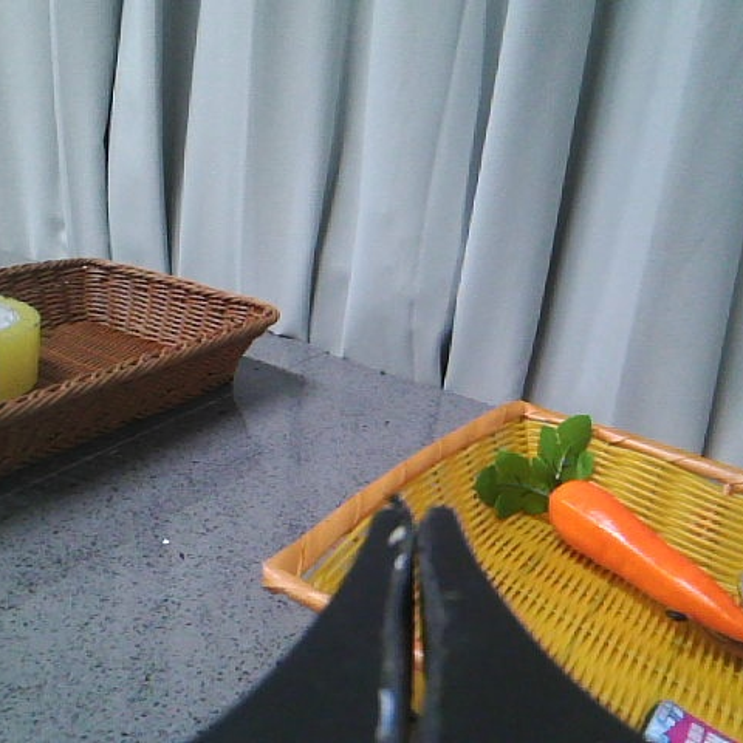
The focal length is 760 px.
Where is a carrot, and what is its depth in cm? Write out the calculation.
Position in the image: (587, 514)
Endpoints: (642, 590), (671, 546)
Apparent size = √((671 − 642)² + (590 − 546)²) = 53 px
Actual size ≈ 3.0 cm
Distance from the camera = focal length × actual size / apparent size = 760 × 3.0 / 53 = 43.0 cm
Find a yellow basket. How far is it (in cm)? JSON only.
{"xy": [739, 522], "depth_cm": 47.4}
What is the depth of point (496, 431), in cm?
51.8
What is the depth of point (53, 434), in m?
0.481
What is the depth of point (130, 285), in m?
0.728
